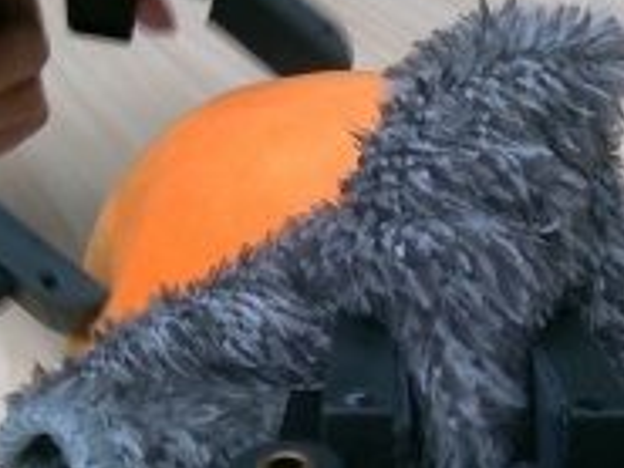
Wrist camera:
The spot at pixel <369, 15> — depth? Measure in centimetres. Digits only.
37.5
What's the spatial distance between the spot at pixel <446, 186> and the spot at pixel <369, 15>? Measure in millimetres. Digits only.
310
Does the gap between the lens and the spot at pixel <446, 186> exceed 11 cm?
nope
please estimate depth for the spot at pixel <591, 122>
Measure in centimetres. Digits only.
8.5
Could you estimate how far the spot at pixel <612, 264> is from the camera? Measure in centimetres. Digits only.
9.0
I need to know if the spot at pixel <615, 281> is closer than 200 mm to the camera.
yep
